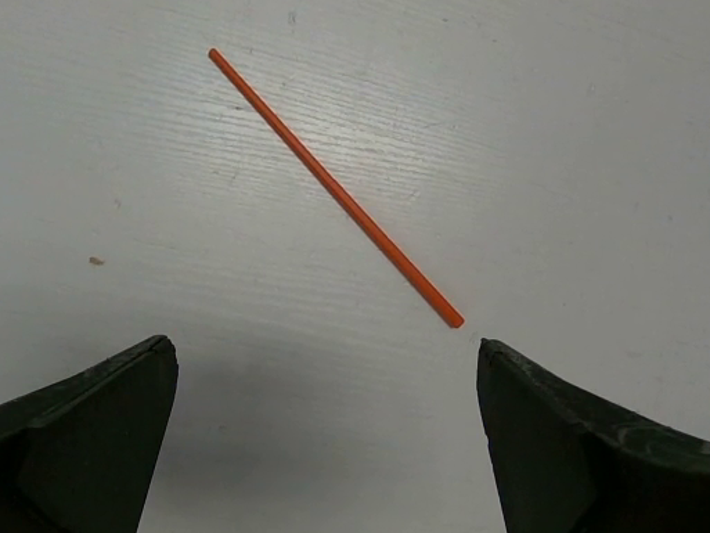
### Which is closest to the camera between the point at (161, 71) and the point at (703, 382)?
the point at (161, 71)

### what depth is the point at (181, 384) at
about 271 mm

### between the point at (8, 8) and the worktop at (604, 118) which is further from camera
the worktop at (604, 118)

